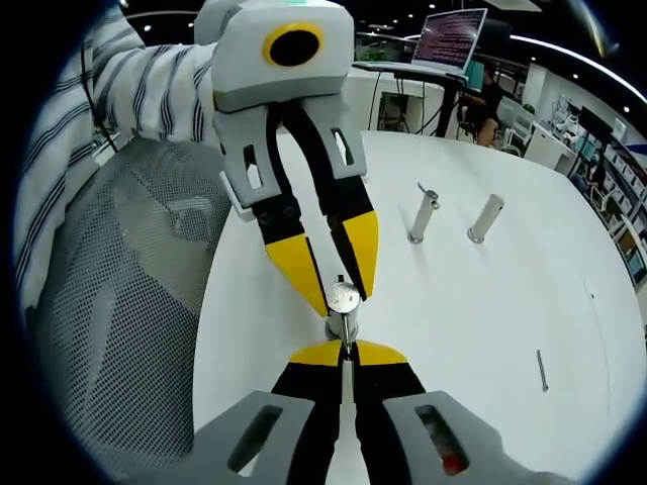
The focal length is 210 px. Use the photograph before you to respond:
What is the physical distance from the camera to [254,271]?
8.08 inches

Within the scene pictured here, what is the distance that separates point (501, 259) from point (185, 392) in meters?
0.394

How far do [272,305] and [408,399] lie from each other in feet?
0.500

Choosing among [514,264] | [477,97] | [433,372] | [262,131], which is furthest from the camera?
[477,97]

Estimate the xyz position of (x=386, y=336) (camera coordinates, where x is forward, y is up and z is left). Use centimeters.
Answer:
(16.5, -7.5, -4.2)

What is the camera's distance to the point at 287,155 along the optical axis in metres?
0.358

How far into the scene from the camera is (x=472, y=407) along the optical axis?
0.116 m

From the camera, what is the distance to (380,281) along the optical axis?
0.654 feet

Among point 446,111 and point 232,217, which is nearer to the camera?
point 232,217

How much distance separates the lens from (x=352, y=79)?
54.48 inches

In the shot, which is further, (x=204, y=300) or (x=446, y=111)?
(x=446, y=111)

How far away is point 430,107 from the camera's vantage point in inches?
58.07

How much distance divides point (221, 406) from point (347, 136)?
22.0cm

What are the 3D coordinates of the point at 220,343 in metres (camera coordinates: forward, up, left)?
(0.156, -0.085, 0.103)

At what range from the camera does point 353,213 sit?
0.373 feet

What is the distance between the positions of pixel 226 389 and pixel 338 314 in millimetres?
119

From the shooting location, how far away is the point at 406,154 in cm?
37.0

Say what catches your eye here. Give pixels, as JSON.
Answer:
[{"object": "thin cotter pin", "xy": [346, 333]}]
